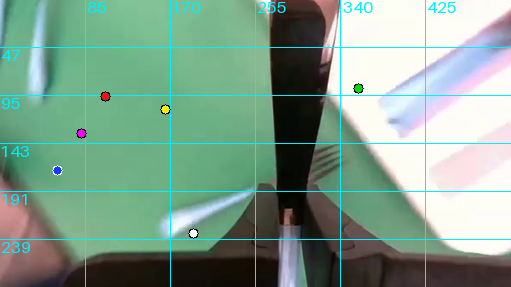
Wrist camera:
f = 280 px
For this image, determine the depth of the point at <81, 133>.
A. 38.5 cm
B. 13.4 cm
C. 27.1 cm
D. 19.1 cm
C
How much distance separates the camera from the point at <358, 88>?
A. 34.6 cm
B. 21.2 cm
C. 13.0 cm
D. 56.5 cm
B
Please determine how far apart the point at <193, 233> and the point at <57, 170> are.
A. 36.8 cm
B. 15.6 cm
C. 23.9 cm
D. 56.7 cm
B
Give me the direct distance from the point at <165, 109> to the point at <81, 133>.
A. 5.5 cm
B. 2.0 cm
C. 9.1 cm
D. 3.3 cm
C
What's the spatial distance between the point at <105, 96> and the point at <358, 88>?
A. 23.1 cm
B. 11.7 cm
A
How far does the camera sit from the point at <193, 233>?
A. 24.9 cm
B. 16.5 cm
A
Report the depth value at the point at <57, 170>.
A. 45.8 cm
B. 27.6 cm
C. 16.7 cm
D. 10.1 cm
B
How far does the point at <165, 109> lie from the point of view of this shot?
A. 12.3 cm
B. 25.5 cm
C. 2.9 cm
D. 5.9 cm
B
